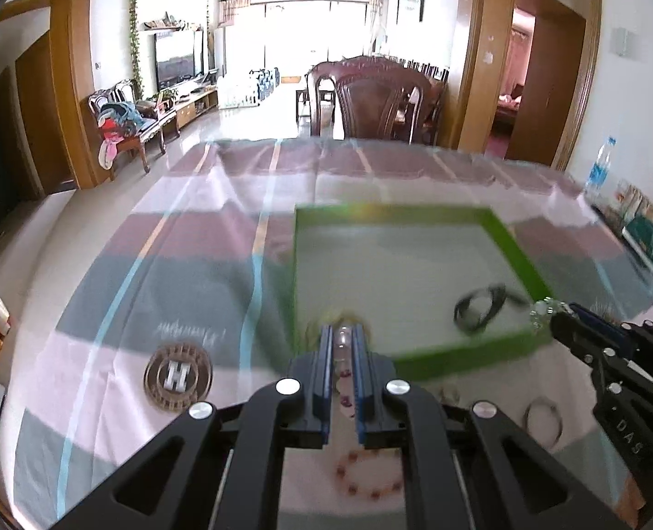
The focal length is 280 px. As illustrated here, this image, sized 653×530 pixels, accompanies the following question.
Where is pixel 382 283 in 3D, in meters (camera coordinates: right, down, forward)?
(0.069, 0.022, 0.343)

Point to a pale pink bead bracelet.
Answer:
[342, 339]

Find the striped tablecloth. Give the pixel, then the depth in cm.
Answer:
[110, 291], 31.8 cm

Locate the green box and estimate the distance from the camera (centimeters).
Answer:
(507, 244), 31.8 centimeters

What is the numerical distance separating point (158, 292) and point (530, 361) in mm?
473

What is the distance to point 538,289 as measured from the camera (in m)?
0.260

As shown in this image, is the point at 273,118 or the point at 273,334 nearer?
the point at 273,334

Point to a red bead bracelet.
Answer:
(370,474)

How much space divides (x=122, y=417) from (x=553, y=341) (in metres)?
0.516

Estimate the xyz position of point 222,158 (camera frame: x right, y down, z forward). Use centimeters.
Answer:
(-25.3, -25.4, 61.4)

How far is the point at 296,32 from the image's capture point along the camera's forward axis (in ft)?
13.255

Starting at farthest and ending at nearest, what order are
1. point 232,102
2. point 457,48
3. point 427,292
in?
point 232,102
point 457,48
point 427,292

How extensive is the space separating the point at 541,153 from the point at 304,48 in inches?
180.29

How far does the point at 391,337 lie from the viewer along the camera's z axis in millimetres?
288

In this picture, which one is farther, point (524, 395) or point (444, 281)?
point (444, 281)

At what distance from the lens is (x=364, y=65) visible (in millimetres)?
810

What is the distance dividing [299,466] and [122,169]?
344.5cm

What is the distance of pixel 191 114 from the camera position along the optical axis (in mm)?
3314

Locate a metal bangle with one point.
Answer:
(543, 422)

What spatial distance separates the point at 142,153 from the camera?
7.313 feet

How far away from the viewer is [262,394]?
0.076 m

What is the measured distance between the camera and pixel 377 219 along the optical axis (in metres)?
0.357
